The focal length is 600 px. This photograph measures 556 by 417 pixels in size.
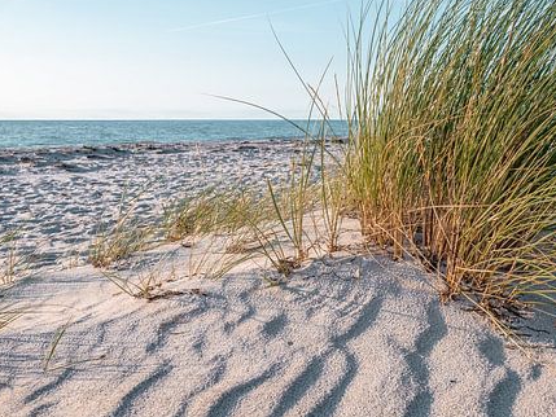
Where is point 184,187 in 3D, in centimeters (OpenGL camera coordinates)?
(-111, 26, -764)

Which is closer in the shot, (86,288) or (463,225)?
(463,225)

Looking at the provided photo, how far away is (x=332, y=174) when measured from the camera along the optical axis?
3.69 meters

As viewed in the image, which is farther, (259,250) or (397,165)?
(259,250)

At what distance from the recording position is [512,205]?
200 centimetres

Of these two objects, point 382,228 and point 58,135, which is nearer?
point 382,228

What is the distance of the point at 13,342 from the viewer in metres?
2.42

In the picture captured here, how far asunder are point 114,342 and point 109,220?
336cm

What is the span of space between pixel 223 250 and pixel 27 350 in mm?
1013

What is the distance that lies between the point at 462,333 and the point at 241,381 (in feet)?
2.51

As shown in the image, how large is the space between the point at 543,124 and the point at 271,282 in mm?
1224

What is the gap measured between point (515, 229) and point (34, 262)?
10.0 ft

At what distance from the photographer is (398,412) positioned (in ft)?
5.62

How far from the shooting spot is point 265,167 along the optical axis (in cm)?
979

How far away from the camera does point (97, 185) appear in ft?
26.5

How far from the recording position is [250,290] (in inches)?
97.4

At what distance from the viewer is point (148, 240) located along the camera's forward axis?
3.93m

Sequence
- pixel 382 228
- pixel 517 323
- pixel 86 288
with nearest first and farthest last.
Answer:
1. pixel 517 323
2. pixel 382 228
3. pixel 86 288

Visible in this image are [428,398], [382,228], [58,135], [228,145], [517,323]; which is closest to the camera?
[428,398]

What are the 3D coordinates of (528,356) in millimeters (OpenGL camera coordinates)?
(836, -500, -1917)

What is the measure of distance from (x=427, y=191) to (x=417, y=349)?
71 centimetres

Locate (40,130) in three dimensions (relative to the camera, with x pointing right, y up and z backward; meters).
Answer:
(-14.28, 4.84, -39.73)

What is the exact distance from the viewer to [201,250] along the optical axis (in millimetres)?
3323
